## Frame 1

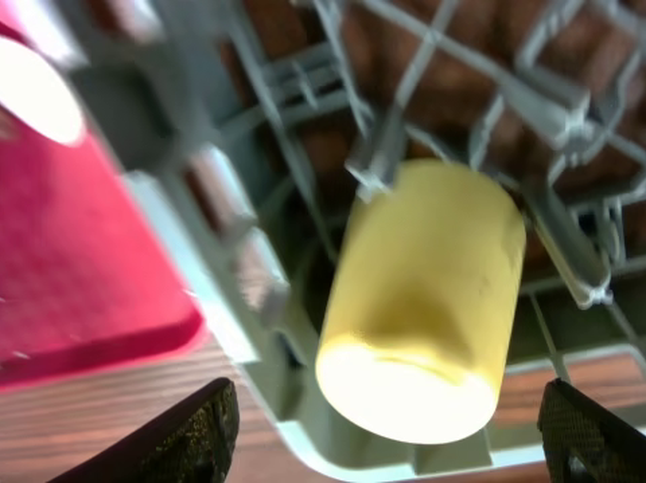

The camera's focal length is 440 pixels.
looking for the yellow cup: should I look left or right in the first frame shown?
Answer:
Right
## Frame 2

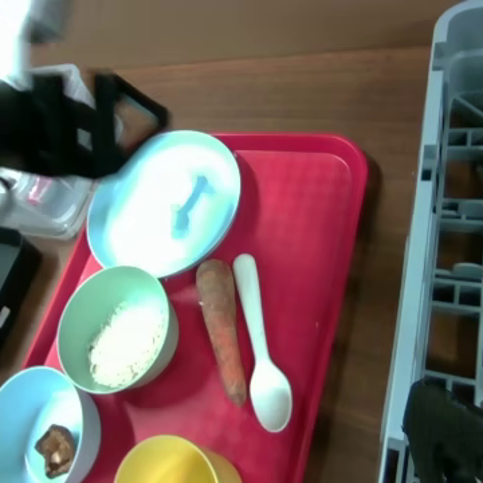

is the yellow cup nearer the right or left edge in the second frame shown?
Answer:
Left
